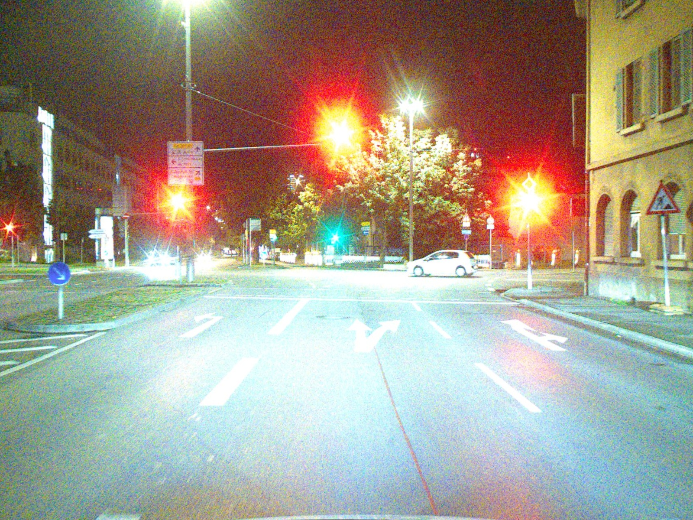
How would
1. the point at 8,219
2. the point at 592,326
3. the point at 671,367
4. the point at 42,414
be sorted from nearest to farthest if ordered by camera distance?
the point at 42,414, the point at 671,367, the point at 592,326, the point at 8,219

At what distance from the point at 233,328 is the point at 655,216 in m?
9.99

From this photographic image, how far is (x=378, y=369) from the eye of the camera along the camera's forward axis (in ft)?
31.0

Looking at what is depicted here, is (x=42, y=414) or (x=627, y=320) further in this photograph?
(x=627, y=320)

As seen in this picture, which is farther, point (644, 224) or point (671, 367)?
point (644, 224)

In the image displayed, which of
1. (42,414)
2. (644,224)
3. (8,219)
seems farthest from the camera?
(8,219)

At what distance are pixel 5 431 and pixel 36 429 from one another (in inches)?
9.6

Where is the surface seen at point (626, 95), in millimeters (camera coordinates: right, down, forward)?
(7801, -4343, 19503)

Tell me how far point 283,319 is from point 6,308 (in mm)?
7791

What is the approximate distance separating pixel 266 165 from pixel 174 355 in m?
69.4

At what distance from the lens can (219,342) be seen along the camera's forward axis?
38.7 feet

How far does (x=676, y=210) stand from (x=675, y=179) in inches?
36.1

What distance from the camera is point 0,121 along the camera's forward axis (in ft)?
257

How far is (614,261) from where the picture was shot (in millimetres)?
20255

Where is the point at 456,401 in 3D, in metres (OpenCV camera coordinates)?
(1.17, 1.44, 7.47)

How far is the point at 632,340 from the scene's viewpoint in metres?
12.7

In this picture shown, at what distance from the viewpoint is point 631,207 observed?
19.9 m

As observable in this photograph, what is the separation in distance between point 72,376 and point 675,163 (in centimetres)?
1431

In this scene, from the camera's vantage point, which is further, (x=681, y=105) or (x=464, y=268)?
(x=464, y=268)

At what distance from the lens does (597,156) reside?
21.7 meters

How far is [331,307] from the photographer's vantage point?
19.5 metres

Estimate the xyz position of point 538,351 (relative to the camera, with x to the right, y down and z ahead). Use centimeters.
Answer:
(310, 140, 1135)

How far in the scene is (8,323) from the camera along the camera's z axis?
14316 mm
